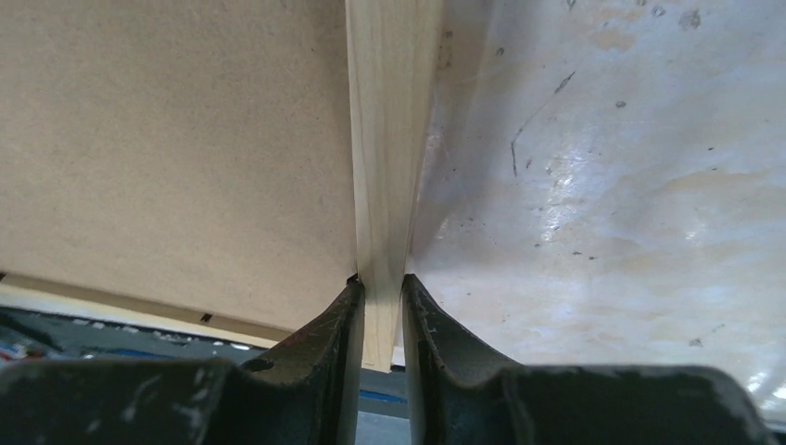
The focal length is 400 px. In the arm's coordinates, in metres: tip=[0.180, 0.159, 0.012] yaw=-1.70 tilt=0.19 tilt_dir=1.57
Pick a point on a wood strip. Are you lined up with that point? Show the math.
Wood strip: pixel (394, 28)
Spot straight below the gripper: (382, 280)
Error right in the picture ≈ 0.004 m
Error up in the picture ≈ 0.094 m
Picture right, in the arm's axes = (cos(yaw), sin(yaw)) = (cos(-1.70), sin(-1.70)) = (-0.129, -0.992)
Picture up, in the arm's axes = (-sin(yaw), cos(yaw)) = (0.992, -0.129)
Move = error right × picture right + error up × picture up = 0.004 × (-0.129, -0.992) + 0.094 × (0.992, -0.129) = (0.093, -0.016) m
Goal = tip + move = (0.180, 0.159) + (0.093, -0.016) = (0.273, 0.143) m
Length of the move = √(0.093² + (-0.016)²) = 0.094 m
Lined up (within 0.02 m)? 0.094 ≥ 0.02, so no
